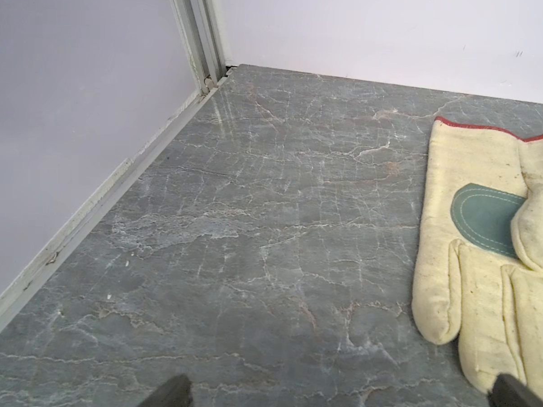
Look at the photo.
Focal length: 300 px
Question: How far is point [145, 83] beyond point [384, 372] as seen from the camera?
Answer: About 0.232 meters

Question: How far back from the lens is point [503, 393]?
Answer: About 0.073 meters

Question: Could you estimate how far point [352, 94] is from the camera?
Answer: About 0.365 meters

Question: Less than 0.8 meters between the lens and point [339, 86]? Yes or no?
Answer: Yes

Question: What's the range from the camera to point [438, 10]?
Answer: About 0.333 meters

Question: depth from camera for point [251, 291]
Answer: About 0.209 meters

